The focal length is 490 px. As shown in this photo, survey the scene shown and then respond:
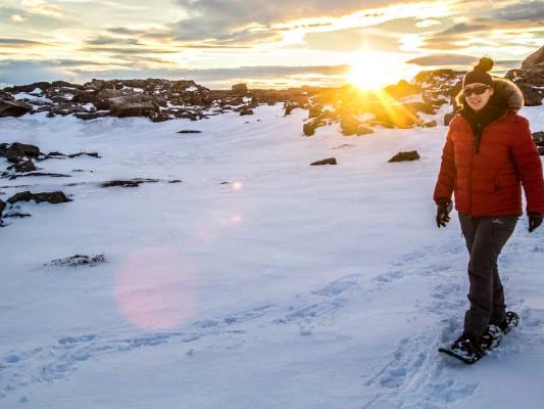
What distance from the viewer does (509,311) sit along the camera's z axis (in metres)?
4.34

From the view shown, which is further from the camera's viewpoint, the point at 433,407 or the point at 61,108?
the point at 61,108

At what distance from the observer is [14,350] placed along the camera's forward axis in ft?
14.7

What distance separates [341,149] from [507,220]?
16.4m

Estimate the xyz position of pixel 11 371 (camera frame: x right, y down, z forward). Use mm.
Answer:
(-2126, 1366, 4102)

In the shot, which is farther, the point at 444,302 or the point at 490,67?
the point at 444,302

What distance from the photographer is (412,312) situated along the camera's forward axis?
470 cm

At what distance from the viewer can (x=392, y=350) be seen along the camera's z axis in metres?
3.97

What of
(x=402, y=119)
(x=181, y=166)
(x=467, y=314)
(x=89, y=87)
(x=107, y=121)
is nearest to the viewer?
(x=467, y=314)

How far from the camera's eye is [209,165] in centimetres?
1984

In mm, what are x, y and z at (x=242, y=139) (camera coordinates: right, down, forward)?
(-1608, -3576, 27039)

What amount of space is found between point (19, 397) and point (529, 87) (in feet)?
91.5

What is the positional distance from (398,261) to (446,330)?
235 cm

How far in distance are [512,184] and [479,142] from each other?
1.30ft

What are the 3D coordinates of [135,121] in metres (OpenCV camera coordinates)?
(-9.24, -5.64, 33.58)

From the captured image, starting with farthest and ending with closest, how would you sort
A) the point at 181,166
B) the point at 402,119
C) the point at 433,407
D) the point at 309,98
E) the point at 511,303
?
the point at 309,98, the point at 402,119, the point at 181,166, the point at 511,303, the point at 433,407

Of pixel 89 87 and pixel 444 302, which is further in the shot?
pixel 89 87

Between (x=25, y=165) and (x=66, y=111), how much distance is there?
17.9 metres

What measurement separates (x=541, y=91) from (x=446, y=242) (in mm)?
22715

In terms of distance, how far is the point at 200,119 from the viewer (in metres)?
35.0

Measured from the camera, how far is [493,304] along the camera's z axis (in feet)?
13.0

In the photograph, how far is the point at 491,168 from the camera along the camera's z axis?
3.59 m

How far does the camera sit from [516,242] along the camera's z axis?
269 inches
